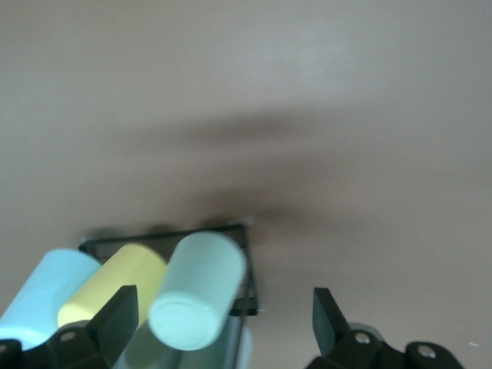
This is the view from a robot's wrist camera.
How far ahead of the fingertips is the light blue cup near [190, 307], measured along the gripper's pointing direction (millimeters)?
about 59mm
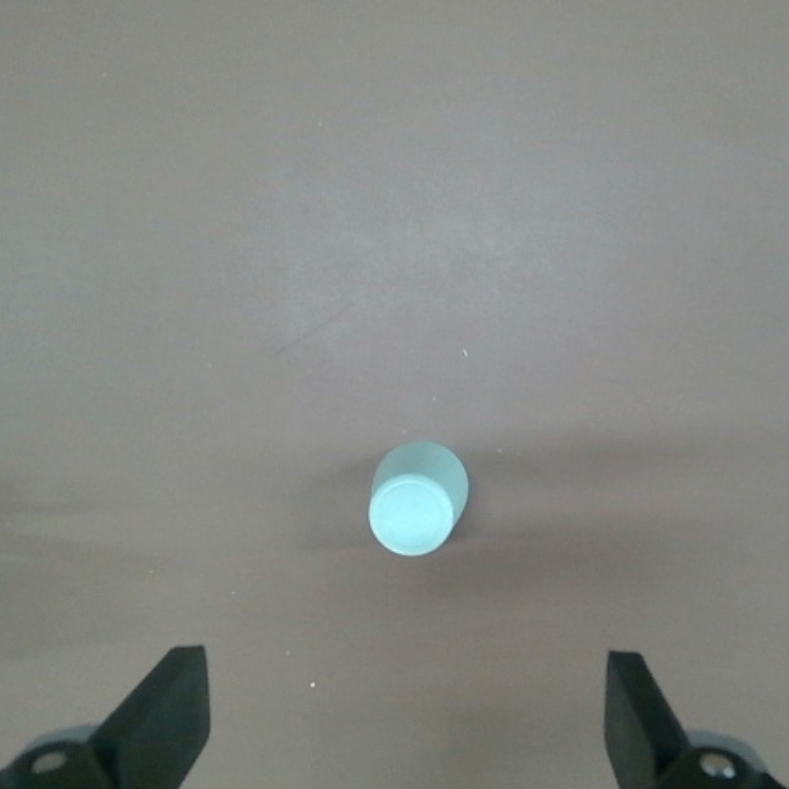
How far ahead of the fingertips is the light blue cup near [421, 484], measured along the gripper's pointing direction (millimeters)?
about 276mm
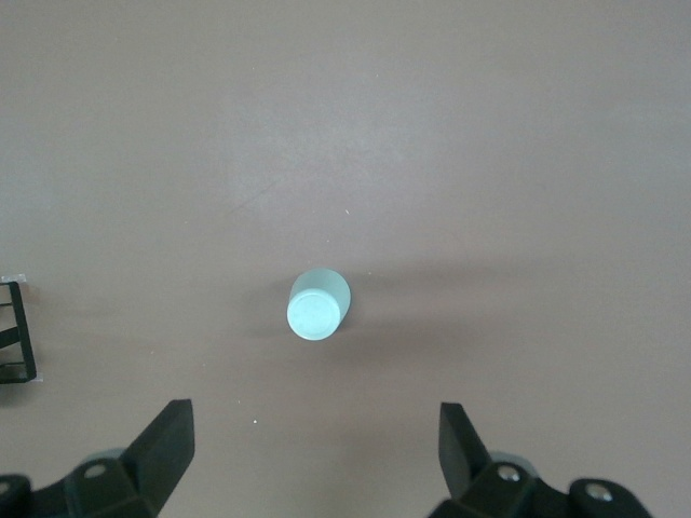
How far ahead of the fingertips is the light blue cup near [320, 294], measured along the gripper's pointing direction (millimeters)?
about 269mm
